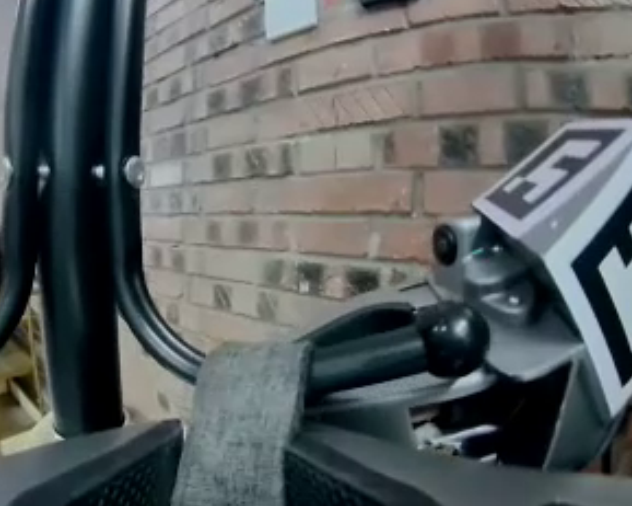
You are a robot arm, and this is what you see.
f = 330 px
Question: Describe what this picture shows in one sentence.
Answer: A grey fabric item hangs over a black bar with a rounded end, beside curved black metal tubes and a gripper carrying black-and-white markers, in front of a brick wall.

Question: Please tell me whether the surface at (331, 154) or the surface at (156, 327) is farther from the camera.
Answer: surface at (331, 154)

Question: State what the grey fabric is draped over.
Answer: The grey fabric is draped over a black bar with a rounded end.

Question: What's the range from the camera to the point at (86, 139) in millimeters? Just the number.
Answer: 95

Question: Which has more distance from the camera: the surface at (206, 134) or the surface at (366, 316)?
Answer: surface at (206, 134)

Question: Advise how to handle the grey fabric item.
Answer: Pinch the soft fabric gently and lift it up off the black bar without snagging it.

